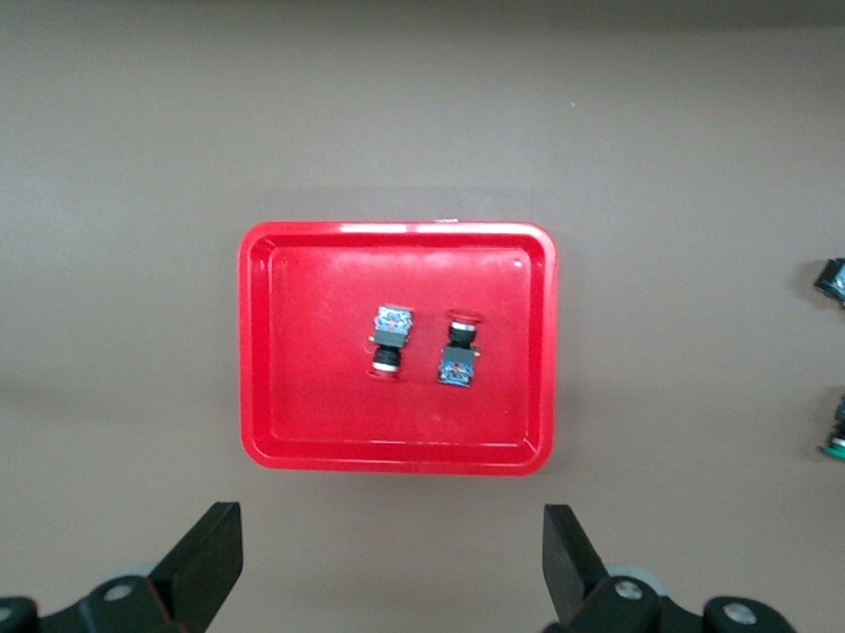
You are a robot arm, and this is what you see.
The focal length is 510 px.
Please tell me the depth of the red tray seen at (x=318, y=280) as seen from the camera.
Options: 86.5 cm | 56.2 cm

56.2 cm

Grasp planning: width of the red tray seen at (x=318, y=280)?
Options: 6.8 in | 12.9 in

12.9 in

